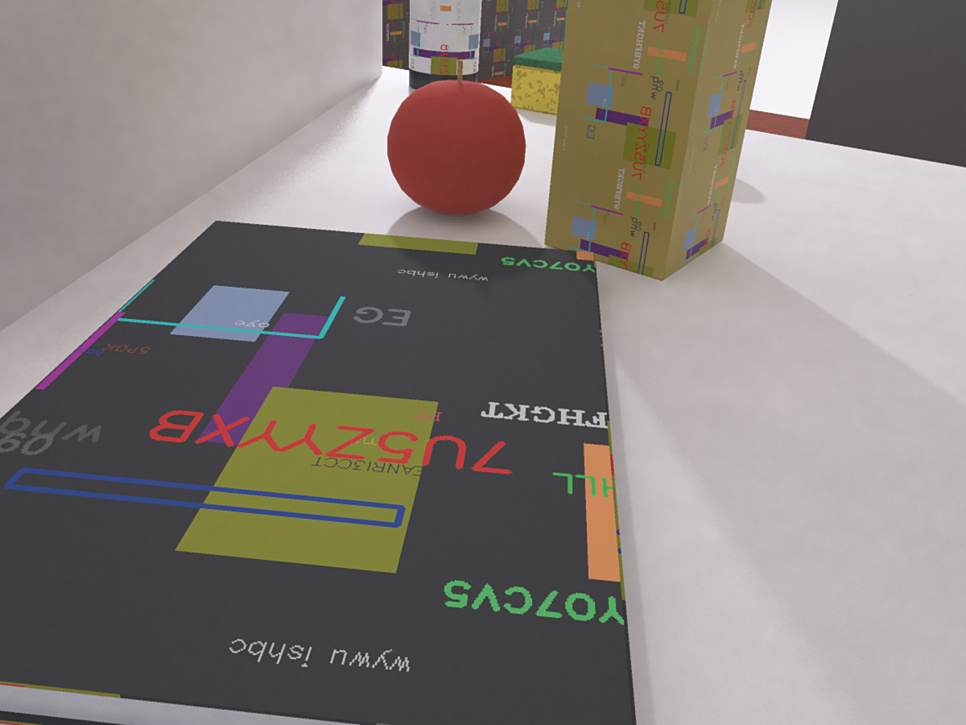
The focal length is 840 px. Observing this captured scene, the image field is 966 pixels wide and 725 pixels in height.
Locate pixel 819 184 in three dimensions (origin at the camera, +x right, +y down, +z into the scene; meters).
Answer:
(0.208, -0.110, 0.522)

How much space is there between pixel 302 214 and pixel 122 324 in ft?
0.509

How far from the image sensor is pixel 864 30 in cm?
170.1

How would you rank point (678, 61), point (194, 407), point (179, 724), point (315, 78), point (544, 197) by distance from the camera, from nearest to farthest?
point (179, 724) < point (194, 407) < point (678, 61) < point (544, 197) < point (315, 78)

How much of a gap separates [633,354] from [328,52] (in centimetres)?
40.2

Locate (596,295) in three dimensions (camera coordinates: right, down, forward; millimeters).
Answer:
(44, -26, 326)

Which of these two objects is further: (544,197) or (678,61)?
(544,197)

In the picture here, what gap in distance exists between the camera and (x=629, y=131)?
35.6 centimetres

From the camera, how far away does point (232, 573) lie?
18.4 cm

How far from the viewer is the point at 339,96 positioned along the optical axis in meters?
0.642

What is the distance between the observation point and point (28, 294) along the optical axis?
0.311 meters

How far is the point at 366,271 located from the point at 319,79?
31.4cm

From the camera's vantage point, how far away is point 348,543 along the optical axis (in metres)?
0.195

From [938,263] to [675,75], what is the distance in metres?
0.178

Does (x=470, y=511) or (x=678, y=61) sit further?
(x=678, y=61)

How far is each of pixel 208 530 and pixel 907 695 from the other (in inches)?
6.25

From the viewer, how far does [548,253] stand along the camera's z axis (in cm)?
36.2

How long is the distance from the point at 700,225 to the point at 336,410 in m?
0.217

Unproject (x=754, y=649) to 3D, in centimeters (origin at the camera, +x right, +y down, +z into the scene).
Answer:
(6.1, 6.5, 19.0)

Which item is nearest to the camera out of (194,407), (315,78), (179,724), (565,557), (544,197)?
(179,724)

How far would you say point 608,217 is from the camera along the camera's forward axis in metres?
0.377

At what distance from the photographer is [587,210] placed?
1.254 feet

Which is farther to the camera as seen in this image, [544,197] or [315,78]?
[315,78]
